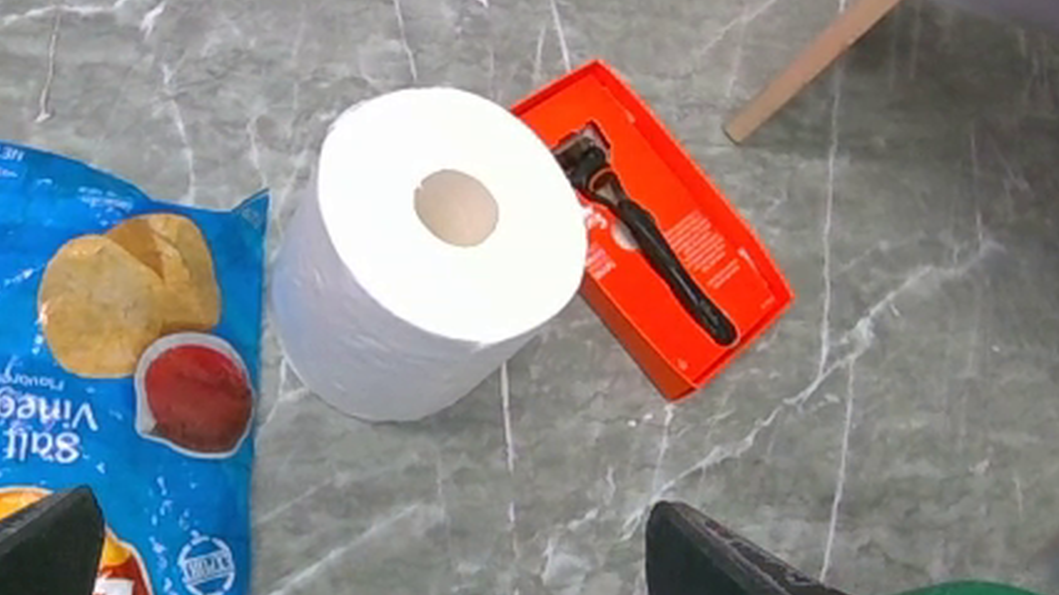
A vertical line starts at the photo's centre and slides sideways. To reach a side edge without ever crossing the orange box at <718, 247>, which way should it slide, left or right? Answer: left
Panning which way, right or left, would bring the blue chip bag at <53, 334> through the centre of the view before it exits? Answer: left
